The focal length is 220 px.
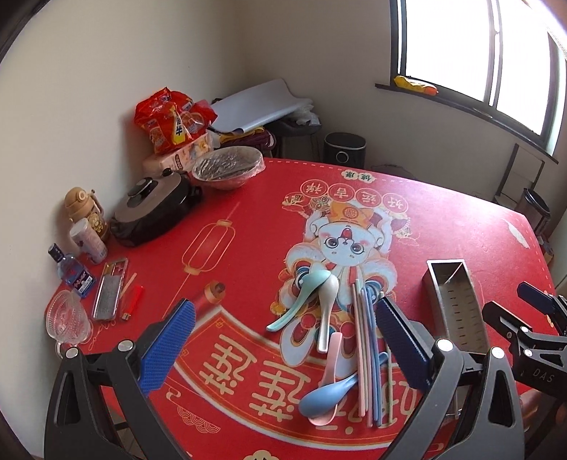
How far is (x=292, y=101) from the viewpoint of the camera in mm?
1083

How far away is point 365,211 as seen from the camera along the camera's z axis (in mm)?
504

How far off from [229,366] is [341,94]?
1.327 metres

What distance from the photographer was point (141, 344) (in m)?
0.071

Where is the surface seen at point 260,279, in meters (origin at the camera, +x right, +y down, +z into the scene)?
(-0.041, 0.089, 0.395)

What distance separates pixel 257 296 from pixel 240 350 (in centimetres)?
9.9

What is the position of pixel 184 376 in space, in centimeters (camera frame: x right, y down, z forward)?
(-15.5, 22.7, 26.7)

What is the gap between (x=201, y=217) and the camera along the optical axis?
1.742ft

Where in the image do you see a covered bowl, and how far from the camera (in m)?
(227, 168), 0.562 m

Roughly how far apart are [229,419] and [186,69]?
1124 mm

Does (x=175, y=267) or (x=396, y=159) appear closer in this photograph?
(x=175, y=267)

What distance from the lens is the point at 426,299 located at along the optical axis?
0.329 meters

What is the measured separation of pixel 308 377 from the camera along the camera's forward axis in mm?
265

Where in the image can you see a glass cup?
[67,320]

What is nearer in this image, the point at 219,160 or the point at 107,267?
the point at 107,267

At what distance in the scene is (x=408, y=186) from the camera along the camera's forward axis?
0.571 meters

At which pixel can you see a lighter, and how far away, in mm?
(132, 302), 354 mm

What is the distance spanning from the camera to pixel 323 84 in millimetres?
1070

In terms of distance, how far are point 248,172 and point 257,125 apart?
16.50 inches

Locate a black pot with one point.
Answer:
(151, 208)

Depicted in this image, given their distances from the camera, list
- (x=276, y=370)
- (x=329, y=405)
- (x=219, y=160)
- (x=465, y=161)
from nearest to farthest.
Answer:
1. (x=329, y=405)
2. (x=276, y=370)
3. (x=219, y=160)
4. (x=465, y=161)
